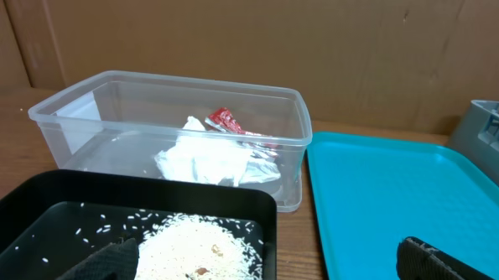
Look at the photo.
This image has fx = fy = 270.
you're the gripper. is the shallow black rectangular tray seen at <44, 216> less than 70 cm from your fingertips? yes
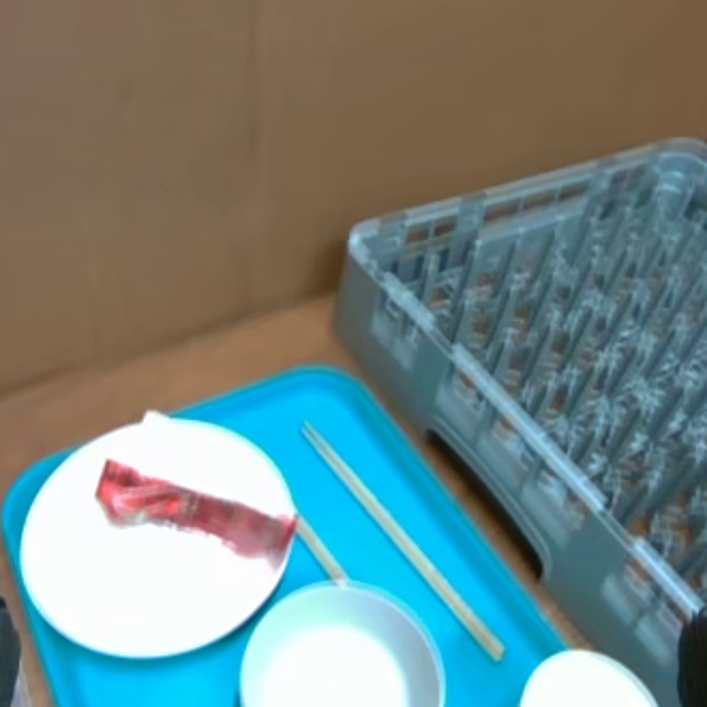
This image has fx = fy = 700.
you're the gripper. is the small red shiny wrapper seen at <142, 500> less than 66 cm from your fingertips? yes
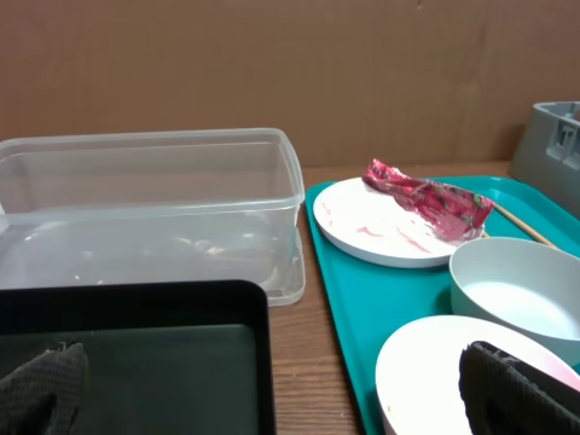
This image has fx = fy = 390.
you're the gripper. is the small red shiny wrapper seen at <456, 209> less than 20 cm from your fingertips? no
